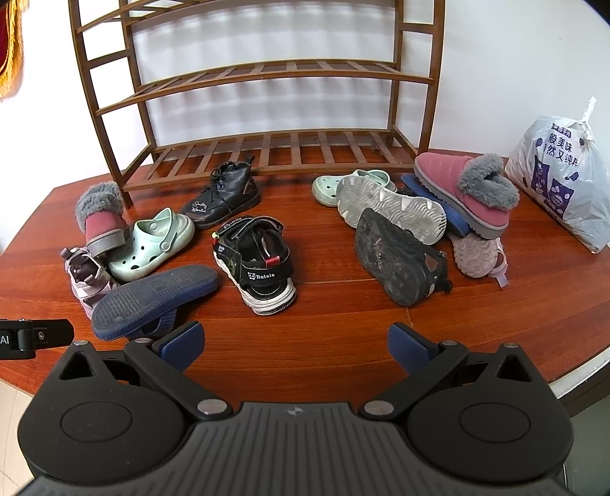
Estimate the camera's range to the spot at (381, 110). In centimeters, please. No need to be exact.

It's about 67 centimeters away.

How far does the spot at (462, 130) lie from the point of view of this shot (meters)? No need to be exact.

0.69 meters.

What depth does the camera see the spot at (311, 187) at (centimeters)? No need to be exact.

That's 59 centimeters.

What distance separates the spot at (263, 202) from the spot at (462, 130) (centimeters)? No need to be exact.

roughly 64 centimeters

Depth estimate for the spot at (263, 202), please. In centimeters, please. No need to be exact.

Its depth is about 56 centimeters.

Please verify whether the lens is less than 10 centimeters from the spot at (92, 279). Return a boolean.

false

